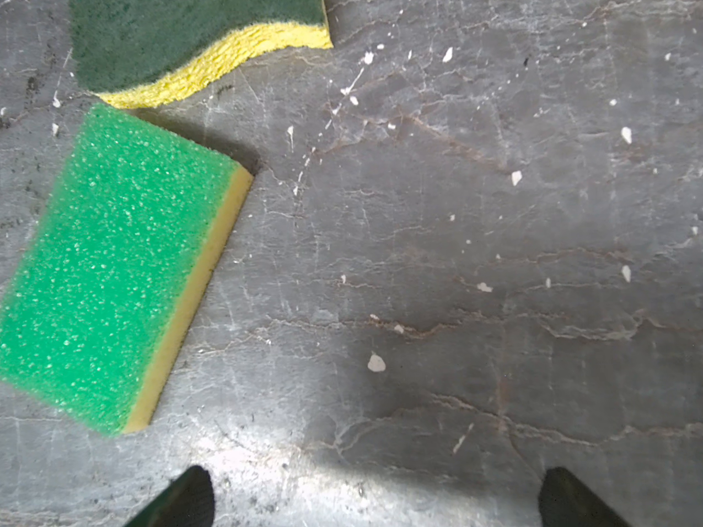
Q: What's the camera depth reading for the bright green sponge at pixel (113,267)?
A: It's roughly 15.9 cm from the lens.
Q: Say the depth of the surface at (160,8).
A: 16.7 cm or so.
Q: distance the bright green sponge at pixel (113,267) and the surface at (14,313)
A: Around 4.5 cm.
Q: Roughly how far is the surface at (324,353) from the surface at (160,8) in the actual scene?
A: Best guess: 15.5 cm.
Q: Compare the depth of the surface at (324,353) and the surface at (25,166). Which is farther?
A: Probably the surface at (25,166).
